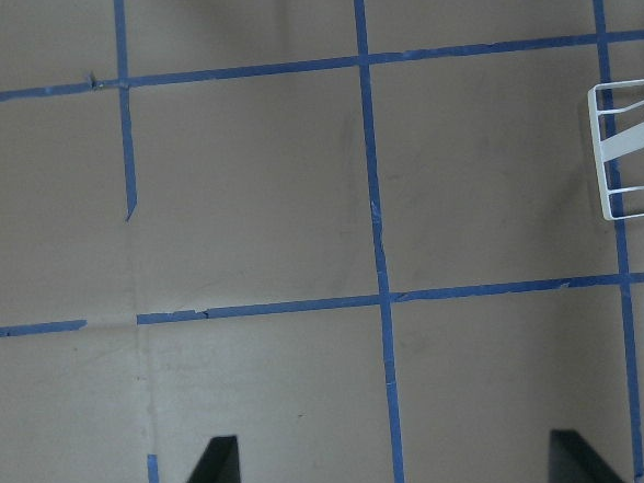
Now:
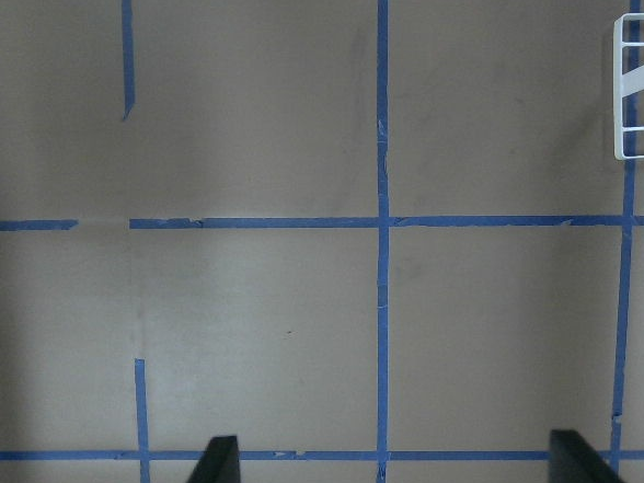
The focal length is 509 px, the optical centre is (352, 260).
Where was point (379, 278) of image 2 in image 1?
[385, 355]
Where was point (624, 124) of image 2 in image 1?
[609, 187]
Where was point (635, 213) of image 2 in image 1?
[631, 270]
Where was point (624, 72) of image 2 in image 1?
[603, 139]
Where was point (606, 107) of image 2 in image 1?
[589, 173]
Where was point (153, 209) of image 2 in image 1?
[159, 304]
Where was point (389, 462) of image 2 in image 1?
out of view
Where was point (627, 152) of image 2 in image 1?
[614, 213]
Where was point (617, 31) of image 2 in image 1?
[591, 101]
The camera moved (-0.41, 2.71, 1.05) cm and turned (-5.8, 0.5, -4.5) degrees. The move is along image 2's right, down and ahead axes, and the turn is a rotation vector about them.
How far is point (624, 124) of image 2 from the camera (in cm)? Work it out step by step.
Same point in image 1: (609, 187)
Lens distortion: small
Without the rotation = (609, 187) rotated by (5.8, -0.5, 4.5) degrees = (615, 155)
Shift in y = 155 - 124 = 31 px
Pixels from centre = 155 - 260 = -105 px
Depth = (focal length · move down - pixels from centre · move ahead) / shift = (509 · 2.71 - (-105) · 1.05) / 31 = (1379.39 - (-110.25)) / 31 = 1489.64 / 31 = 48.1 cm
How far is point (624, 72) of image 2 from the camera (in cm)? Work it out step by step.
Same point in image 1: (603, 139)
Lens distortion: small
Without the rotation = (603, 139) rotated by (5.8, -0.5, 4.5) degrees = (615, 104)
Shift in y = 104 - 72 = 32 px
Pixels from centre = 104 - 260 = -156 px
Depth = (focal length · move down - pixels from centre · move ahead) / shift = (509 · 2.71 - (-156) · 1.05) / 32 = (1379.39 - (-163.8)) / 32 = 1543.19 / 32 = 48.2 cm
